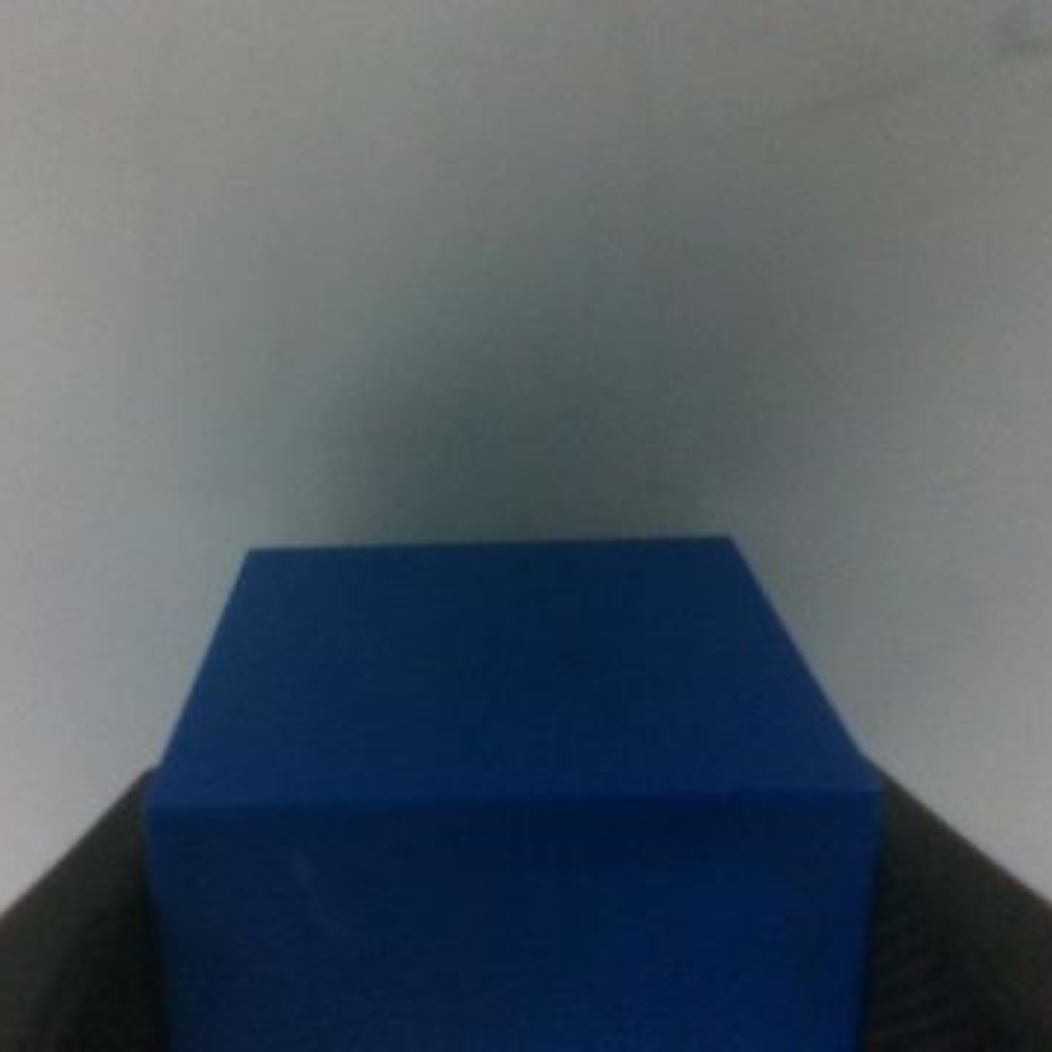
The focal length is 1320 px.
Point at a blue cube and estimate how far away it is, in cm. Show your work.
Location: (512, 799)
Endpoints: (147, 794), (878, 794)
Size in pixels = 878 - 147 = 731 px
True size ≈ 5.1 cm
Distance = focal length × true size / size in pixels = 1320 × 5.1 / 731 = 9.2 cm
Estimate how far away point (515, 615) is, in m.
0.122
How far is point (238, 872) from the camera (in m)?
0.091
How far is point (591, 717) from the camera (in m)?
0.102
